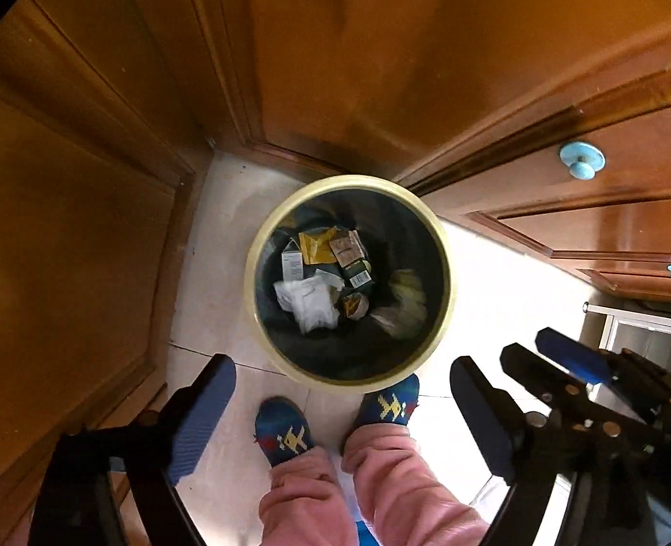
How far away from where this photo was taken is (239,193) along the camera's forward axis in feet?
1.480

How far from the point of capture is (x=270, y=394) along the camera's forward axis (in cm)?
48.6

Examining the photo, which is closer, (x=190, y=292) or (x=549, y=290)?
(x=190, y=292)

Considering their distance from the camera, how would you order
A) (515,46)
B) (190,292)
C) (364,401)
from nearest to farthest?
1. (515,46)
2. (190,292)
3. (364,401)

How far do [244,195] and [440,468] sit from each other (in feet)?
2.426

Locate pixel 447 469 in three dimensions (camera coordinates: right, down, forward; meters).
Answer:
(0.276, 0.491, 0.588)

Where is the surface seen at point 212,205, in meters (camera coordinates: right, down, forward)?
(-0.200, -0.110, 0.447)

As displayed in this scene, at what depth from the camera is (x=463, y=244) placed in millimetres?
538

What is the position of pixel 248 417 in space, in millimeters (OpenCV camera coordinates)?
(-158, 259, 475)

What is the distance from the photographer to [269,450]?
44.3cm

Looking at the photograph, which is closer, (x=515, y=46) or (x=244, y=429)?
(x=515, y=46)

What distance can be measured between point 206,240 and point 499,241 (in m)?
0.547

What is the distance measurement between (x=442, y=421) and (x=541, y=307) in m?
0.361

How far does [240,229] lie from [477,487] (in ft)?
2.977

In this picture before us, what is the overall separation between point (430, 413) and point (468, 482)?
325mm

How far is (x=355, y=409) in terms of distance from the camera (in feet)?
1.745

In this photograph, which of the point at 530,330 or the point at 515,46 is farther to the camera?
the point at 530,330

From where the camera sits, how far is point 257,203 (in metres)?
0.457

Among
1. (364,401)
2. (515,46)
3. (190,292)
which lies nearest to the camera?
(515,46)

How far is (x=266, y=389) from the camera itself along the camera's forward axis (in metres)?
0.485

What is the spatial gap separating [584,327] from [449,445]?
1.749 feet

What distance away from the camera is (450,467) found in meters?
0.589

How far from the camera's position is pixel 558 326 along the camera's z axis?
0.611 metres
